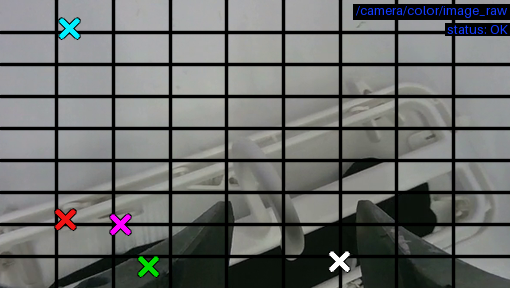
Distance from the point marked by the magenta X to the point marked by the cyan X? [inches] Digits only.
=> 6.2
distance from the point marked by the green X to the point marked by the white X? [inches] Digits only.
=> 8.4
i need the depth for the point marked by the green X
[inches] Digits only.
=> 3.4
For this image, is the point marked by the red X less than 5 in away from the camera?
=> No
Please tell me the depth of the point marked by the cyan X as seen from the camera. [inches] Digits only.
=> 12.2
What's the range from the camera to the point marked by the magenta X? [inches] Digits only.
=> 11.2
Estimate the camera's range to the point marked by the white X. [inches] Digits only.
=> 10.6
